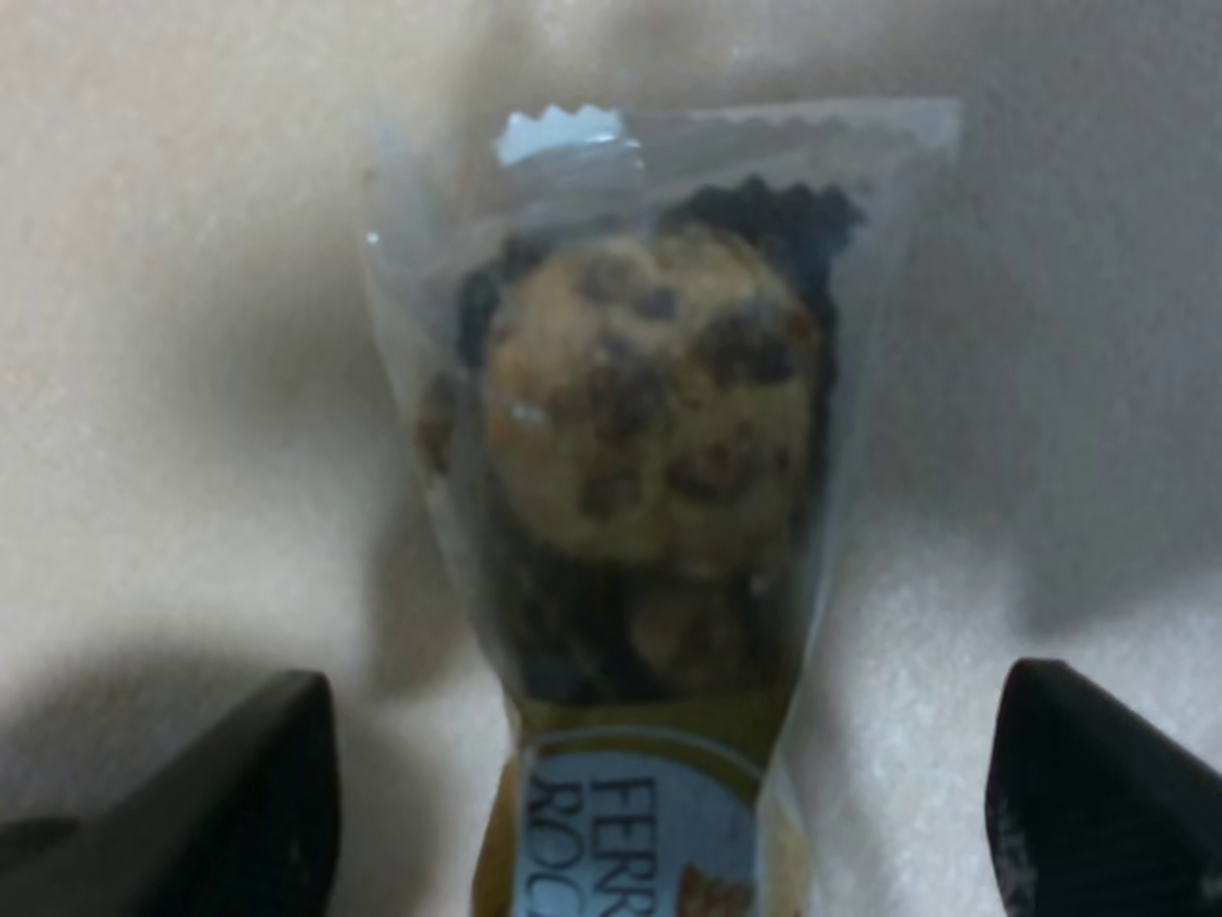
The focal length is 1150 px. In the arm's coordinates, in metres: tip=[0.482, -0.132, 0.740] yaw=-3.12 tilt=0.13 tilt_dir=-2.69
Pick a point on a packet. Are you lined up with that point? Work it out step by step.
Packet: pixel (648, 497)
Spot straight below the gripper: (642, 703)
Gap right in the picture ≈ -0.003 m
Gap up in the picture ≈ 0.037 m
Picture right, in the arm's axes = (cos(yaw), sin(yaw)) = (cos(-3.12), sin(-3.12)) = (-1.000, -0.022)
Picture up, in the arm's axes = (-sin(yaw), cos(yaw)) = (0.022, -1.000)
Move = gap right * picture right + gap up * picture up = -0.003 * (-1.000, -0.022) + 0.037 * (0.022, -1.000) = (0.004, -0.037) m
New position = tip + move = (0.482, -0.132) + (0.004, -0.037) = (0.486, -0.169) m
Distance to move = sqrt(0.004^2 + (-0.037)^2) = 0.037 m
Lined up (within 0.02 m)? 0.037 >= 0.02, so no
